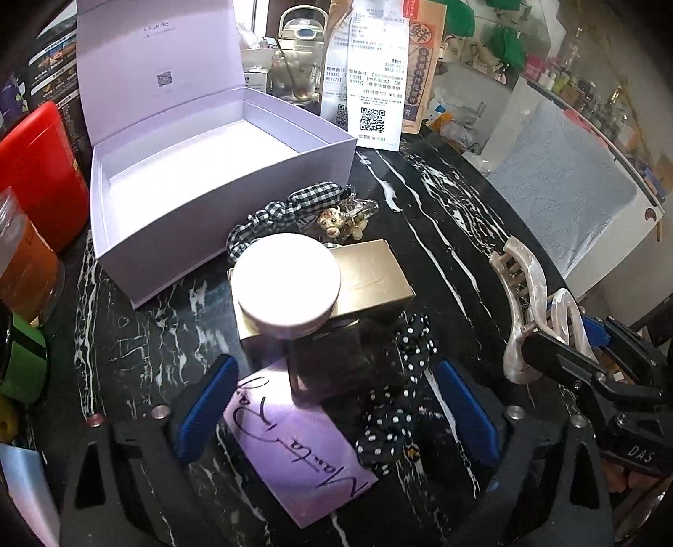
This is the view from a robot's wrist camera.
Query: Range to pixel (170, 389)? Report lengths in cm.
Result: 12.8
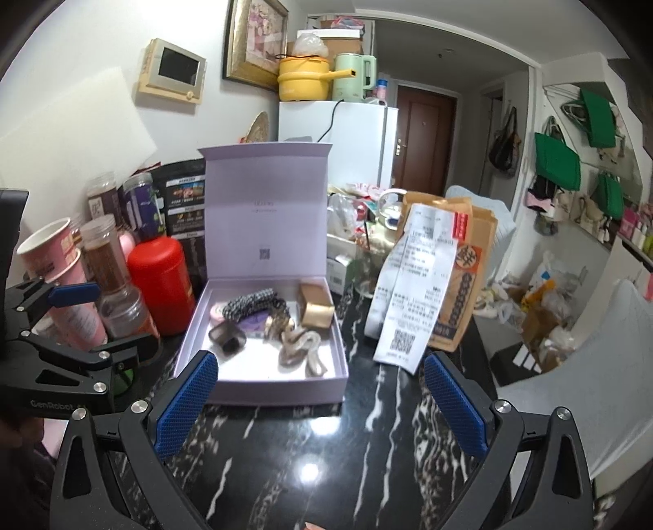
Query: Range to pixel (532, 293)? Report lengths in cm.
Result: 145.7
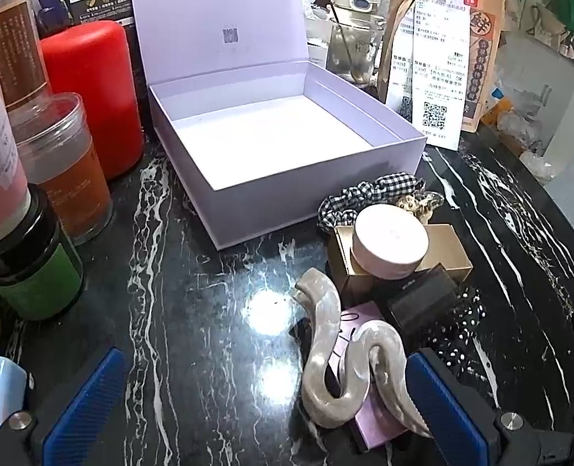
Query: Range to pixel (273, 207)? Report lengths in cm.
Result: 26.3
